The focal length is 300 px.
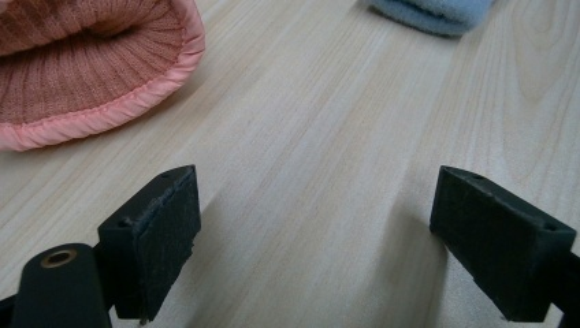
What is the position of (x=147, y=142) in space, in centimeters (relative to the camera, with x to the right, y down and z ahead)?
(-5.7, -0.8, 11.9)

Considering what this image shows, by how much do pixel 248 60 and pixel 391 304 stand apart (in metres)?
0.117

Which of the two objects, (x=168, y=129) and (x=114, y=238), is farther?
(x=168, y=129)

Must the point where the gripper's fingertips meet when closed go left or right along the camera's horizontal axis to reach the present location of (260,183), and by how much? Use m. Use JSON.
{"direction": "left", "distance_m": 0.021}

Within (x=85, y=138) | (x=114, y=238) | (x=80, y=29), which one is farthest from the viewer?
(x=85, y=138)

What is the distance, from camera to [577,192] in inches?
4.33

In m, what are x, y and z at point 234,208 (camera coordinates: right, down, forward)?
(-0.019, 0.016, 0.106)

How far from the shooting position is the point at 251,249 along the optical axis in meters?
0.099

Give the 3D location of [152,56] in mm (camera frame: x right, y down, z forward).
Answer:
(-52, -41, 112)

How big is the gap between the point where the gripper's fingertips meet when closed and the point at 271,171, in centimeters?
1.8

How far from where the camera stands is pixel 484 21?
156 millimetres

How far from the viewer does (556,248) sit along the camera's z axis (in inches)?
2.28

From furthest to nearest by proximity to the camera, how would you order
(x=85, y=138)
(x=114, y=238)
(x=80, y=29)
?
(x=85, y=138) > (x=80, y=29) > (x=114, y=238)

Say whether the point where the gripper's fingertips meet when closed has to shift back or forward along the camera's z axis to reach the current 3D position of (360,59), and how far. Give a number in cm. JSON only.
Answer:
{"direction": "forward", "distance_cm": 2.9}

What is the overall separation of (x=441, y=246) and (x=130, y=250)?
9.4cm

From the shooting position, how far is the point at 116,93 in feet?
0.373

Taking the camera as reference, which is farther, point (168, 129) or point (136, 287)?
point (168, 129)

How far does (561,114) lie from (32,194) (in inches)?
8.50

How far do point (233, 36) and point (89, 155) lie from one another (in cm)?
8.6

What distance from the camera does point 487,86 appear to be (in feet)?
0.441

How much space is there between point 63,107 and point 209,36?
7.4cm

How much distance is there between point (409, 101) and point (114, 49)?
0.120 m

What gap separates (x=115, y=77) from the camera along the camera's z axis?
111mm

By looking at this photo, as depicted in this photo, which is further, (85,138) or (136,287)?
(85,138)

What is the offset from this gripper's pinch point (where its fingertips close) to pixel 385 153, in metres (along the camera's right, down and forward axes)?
(0.027, -0.011, 0.005)

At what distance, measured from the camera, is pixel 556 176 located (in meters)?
0.113

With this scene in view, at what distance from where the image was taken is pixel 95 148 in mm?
117
